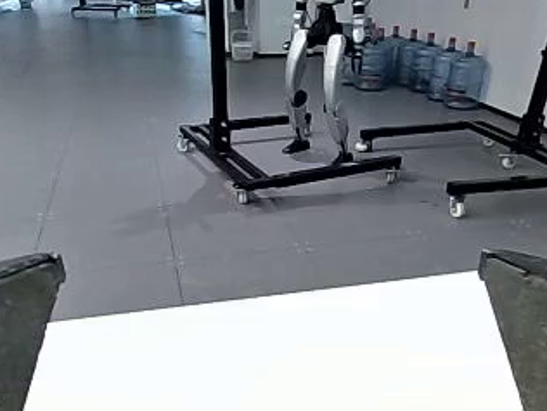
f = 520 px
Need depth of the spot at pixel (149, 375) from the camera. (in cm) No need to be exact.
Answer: It's about 34 cm away.
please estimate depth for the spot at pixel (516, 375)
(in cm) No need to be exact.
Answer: The spot at pixel (516, 375) sits about 9 cm away.
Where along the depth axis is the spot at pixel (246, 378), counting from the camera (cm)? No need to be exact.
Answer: The spot at pixel (246, 378) sits about 34 cm away.
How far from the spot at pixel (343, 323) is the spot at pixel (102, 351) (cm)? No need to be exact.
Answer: Roughly 18 cm in a straight line.
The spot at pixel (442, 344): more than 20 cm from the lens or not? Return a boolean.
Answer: True
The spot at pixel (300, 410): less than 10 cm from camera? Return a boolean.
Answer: False
